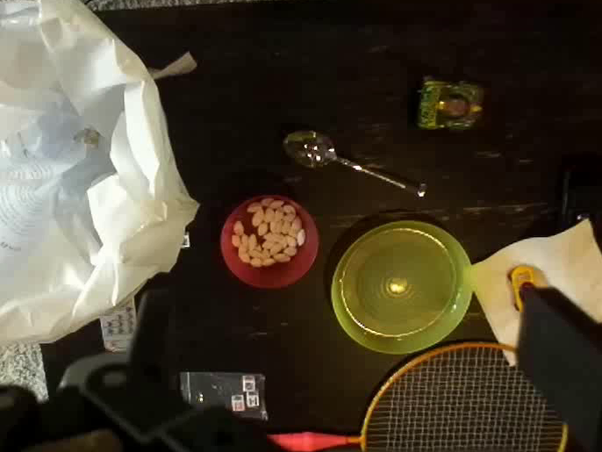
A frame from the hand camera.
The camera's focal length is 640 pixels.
Q1. The green plate less wide than 90 mm?
A1. No.

Q2. Estimate how far the bowl at pixel [270, 277] lies from the white paper at pixel [576, 266] in the physical scene.
A2. 402 mm.

